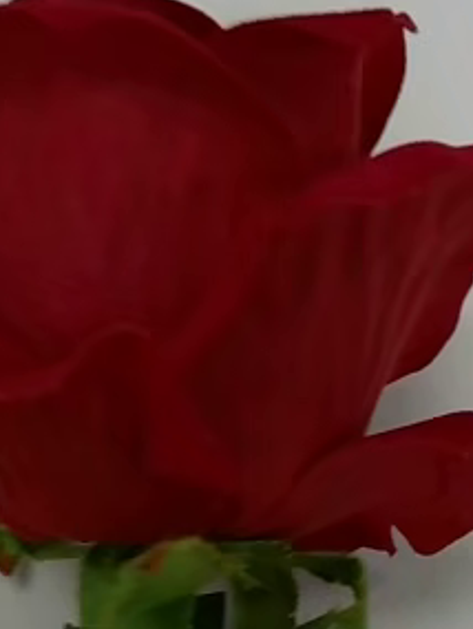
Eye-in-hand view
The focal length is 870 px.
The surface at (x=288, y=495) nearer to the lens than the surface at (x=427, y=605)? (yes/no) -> Yes
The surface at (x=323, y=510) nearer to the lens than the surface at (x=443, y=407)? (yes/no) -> Yes
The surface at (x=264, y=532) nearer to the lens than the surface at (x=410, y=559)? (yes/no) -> Yes
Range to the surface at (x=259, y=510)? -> ~10.0 centimetres
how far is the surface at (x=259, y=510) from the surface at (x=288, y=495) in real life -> ~0.4 centimetres
